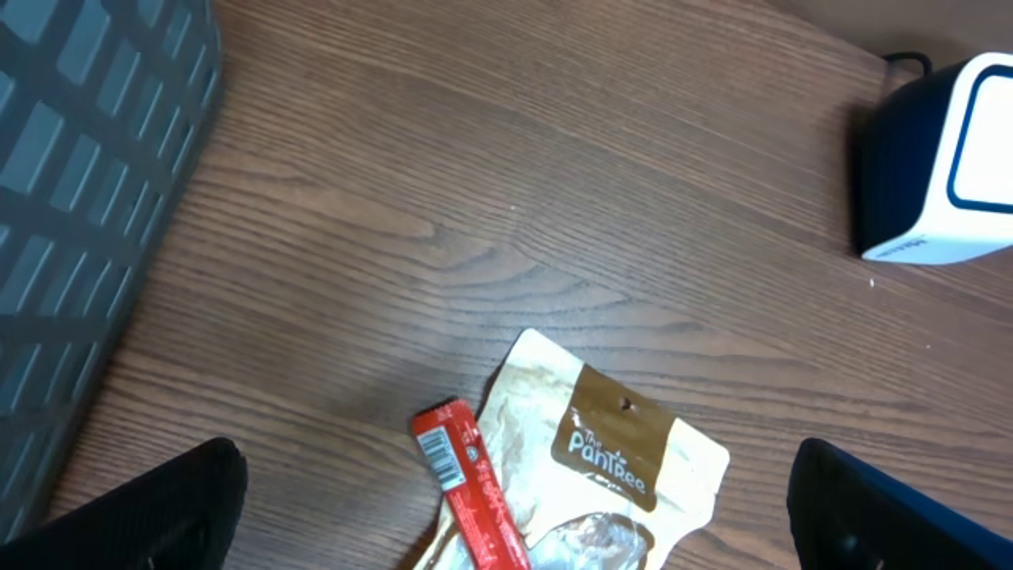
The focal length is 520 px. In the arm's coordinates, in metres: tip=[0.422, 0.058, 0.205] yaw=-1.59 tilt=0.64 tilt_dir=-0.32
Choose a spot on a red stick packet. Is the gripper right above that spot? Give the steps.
Red stick packet: at (445, 426)
Where the gripper would land: (428, 398)
Error right in the picture ≈ 0.009 m
Error up in the picture ≈ -0.014 m
Picture right, in the arm's axes = (cos(yaw), sin(yaw)) = (cos(-1.59), sin(-1.59)) = (-0.019, -1.000)
Picture up, in the arm's axes = (-sin(yaw), cos(yaw)) = (1.000, -0.019)
Move = error right * picture right + error up * picture up = 0.009 * (-0.019, -1.000) + (-0.014) * (1.000, -0.019) = (-0.014, -0.009) m
Target = tip + move = (0.422, 0.058) + (-0.014, -0.009) = (0.408, 0.049) m
Length of the move = sqrt((-0.014)^2 + (-0.009)^2) = 0.017 m
Lined up (within 0.02 m)? 0.017 < 0.02, so yes
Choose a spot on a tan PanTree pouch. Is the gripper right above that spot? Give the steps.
Tan PanTree pouch: at (610, 472)
Where the gripper would land: (428, 398)
Error right in the picture ≈ 0.101 m
Error up in the picture ≈ -0.039 m
Picture right, in the arm's axes = (cos(yaw), sin(yaw)) = (cos(-1.59), sin(-1.59)) = (-0.019, -1.000)
Picture up, in the arm's axes = (-sin(yaw), cos(yaw)) = (1.000, -0.019)
Move = error right * picture right + error up * picture up = 0.101 * (-0.019, -1.000) + (-0.039) * (1.000, -0.019) = (-0.041, -0.100) m
Target = tip + move = (0.422, 0.058) + (-0.041, -0.100) = (0.381, -0.042) m
Length of the move = sqrt((-0.041)^2 + (-0.100)^2) = 0.108 m
Lined up (within 0.02 m)? 0.108 >= 0.02, so no
